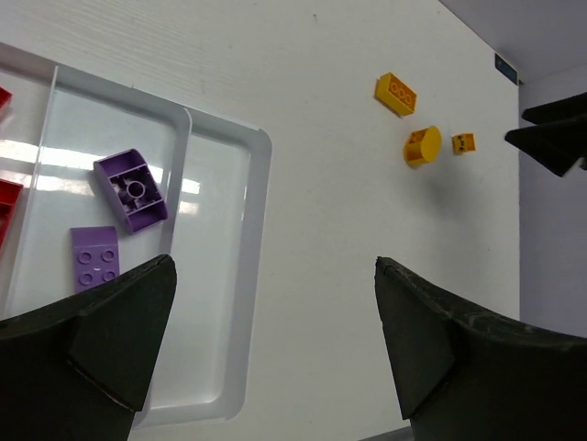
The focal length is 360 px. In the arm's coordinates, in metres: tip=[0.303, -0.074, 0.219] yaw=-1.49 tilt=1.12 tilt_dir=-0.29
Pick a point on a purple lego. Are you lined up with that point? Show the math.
Purple lego: at (125, 178)
Where the gripper would land if it went straight down: (139, 264)
Error right in the image: about -0.025 m
Error up in the image: about 0.066 m
Image right, in the arm's axes = (cos(yaw), sin(yaw)) = (cos(-1.49), sin(-1.49)) = (0.081, -0.997)
Image up, in the arm's axes = (-sin(yaw), cos(yaw)) = (0.997, 0.081)
Move = error right * image right + error up * image up = -0.025 * (0.081, -0.997) + 0.066 * (0.997, 0.081) = (0.064, 0.030) m
Goal = tip + move = (0.303, -0.074) + (0.064, 0.030) = (0.367, -0.044) m
Length of the move = sqrt(0.064^2 + 0.030^2) = 0.071 m
Lined up (within 0.02 m)? 0.071 >= 0.02, so no
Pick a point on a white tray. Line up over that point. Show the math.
White tray: at (208, 160)
Where the gripper would land if it went straight down: (139, 264)
Error right in the image: about 0.060 m
Error up in the image: about 0.104 m
Image right, in the arm's axes = (cos(yaw), sin(yaw)) = (cos(-1.49), sin(-1.49)) = (0.081, -0.997)
Image up, in the arm's axes = (-sin(yaw), cos(yaw)) = (0.997, 0.081)
Move = error right * image right + error up * image up = 0.060 * (0.081, -0.997) + 0.104 * (0.997, 0.081) = (0.109, -0.051) m
Goal = tip + move = (0.303, -0.074) + (0.109, -0.051) = (0.412, -0.125) m
Length of the move = sqrt(0.109^2 + (-0.051)^2) = 0.120 m
Lined up to begin with (within 0.02 m)? 0.120 >= 0.02, so no
